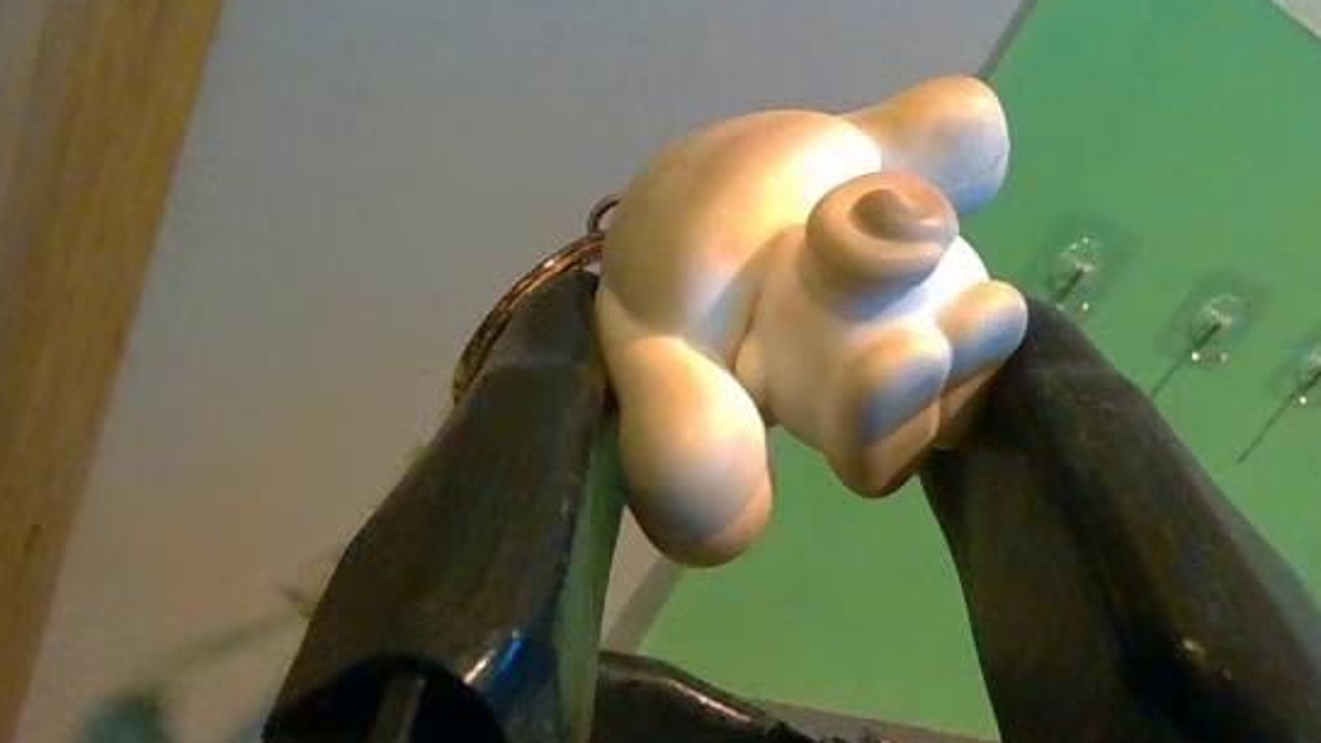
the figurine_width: 34 millimeters
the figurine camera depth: 81 millimeters
